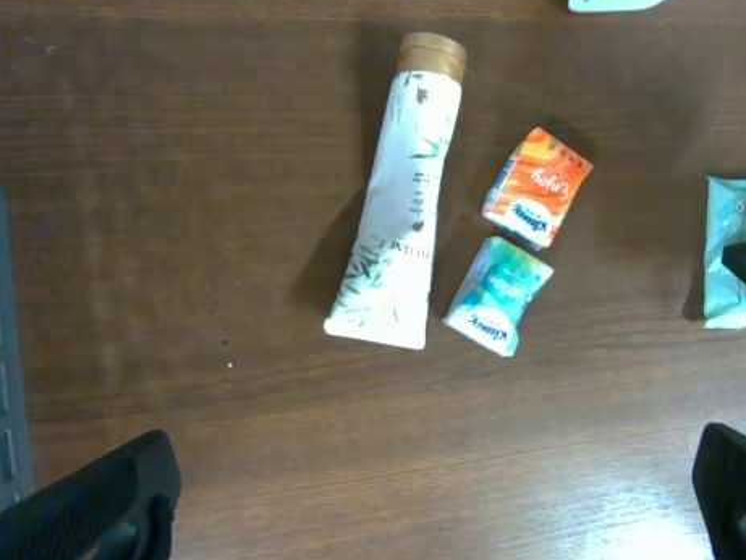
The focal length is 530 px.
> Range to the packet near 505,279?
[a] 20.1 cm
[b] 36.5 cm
[b]
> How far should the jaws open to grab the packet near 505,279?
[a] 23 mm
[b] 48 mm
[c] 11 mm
[b]
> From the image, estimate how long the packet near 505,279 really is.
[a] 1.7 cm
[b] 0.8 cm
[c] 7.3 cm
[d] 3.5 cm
[c]
